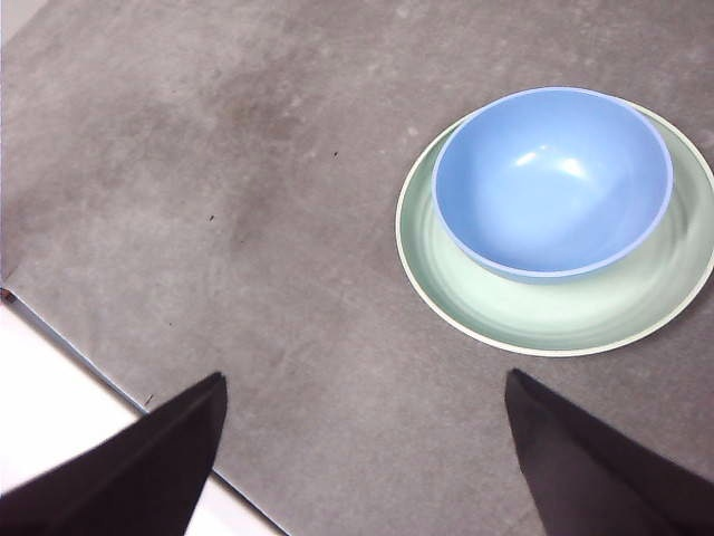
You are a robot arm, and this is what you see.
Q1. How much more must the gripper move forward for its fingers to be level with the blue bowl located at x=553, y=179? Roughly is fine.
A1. About 263 mm

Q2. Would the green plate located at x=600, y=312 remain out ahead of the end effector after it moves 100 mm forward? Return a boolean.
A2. True

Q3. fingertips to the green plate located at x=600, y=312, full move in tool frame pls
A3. 146 mm to the right, 68 mm down, 179 mm forward

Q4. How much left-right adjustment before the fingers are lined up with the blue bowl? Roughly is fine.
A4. 137 mm to the right

